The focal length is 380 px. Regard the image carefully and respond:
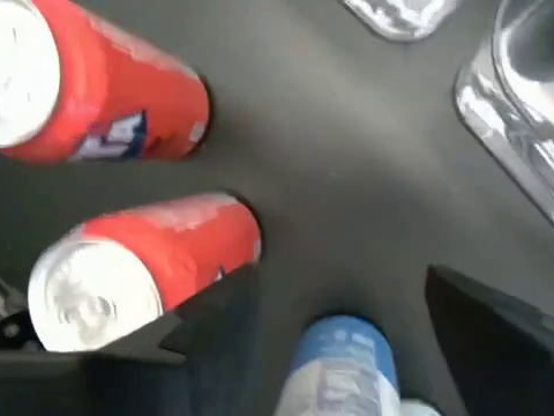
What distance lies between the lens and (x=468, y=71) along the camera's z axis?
212mm

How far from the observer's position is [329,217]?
243 mm

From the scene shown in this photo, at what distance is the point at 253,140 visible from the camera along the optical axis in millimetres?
248

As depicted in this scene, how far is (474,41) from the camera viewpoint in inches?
8.21

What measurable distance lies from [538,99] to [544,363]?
0.671ft

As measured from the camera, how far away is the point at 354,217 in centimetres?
24.0

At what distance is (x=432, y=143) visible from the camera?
0.22 meters

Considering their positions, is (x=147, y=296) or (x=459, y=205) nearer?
(x=147, y=296)

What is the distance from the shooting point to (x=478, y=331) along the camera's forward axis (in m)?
0.07

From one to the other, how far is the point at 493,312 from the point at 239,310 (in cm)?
5.3

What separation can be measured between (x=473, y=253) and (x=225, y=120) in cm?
18.1

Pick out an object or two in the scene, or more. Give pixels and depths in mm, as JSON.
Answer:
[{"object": "silver-blue can", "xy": [338, 358], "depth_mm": 193}]

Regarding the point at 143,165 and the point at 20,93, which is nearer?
the point at 20,93

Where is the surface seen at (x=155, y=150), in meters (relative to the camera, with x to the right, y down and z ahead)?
(-0.065, -0.031, 0.207)

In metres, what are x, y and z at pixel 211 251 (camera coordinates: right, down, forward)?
(-0.029, 0.020, 0.173)

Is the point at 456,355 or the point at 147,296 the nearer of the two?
the point at 456,355

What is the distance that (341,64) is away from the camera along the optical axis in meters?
0.23

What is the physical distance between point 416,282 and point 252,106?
156 millimetres
